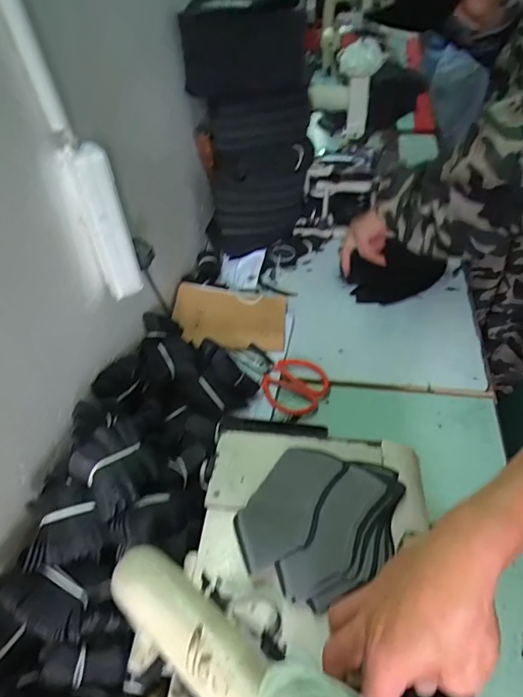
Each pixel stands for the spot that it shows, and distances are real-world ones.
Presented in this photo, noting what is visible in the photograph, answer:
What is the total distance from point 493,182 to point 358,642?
22.45 inches

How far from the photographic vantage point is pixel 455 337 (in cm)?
73.7

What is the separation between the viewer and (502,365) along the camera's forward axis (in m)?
0.91

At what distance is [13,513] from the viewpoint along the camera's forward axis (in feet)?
1.48

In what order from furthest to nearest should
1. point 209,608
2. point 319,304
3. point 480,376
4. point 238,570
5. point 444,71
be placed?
point 444,71
point 319,304
point 480,376
point 238,570
point 209,608

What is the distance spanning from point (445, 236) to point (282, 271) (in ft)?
1.07

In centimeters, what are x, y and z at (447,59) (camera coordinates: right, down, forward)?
(48.3, -75.2, 117.1)

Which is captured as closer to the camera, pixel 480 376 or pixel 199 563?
pixel 199 563

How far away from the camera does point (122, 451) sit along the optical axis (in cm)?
46.7

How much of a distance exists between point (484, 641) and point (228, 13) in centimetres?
78.2

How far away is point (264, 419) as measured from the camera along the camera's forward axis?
656 mm

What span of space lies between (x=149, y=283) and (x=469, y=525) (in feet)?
1.84

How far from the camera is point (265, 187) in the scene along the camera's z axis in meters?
0.85

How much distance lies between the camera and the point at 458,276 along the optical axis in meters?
0.83

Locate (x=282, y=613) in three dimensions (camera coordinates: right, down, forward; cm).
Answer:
(1.8, 22.2, 37.7)

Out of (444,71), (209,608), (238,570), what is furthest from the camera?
(444,71)

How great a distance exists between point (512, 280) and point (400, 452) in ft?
1.65

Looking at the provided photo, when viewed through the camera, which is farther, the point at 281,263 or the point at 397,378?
the point at 281,263

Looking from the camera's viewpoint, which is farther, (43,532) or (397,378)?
(397,378)

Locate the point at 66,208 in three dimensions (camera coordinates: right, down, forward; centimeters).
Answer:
(-20.8, -14.9, 48.1)

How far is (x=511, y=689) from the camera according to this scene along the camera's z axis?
0.44 m

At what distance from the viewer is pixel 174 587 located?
0.989ft

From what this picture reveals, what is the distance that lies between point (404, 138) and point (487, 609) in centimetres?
125.7
